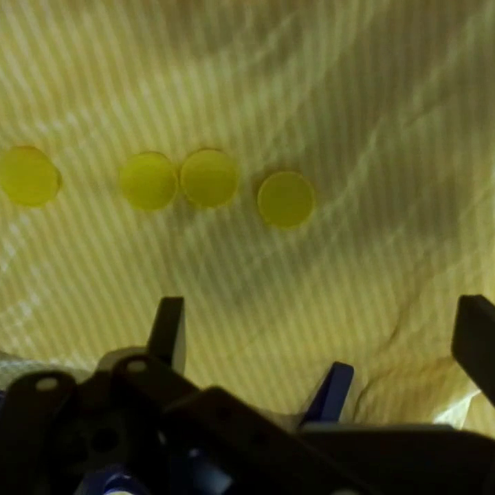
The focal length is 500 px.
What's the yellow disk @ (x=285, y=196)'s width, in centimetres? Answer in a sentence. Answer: The breadth of the yellow disk @ (x=285, y=196) is about 3.1 cm.
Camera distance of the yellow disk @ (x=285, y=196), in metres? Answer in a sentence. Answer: From the lens, the yellow disk @ (x=285, y=196) is about 0.279 m away.
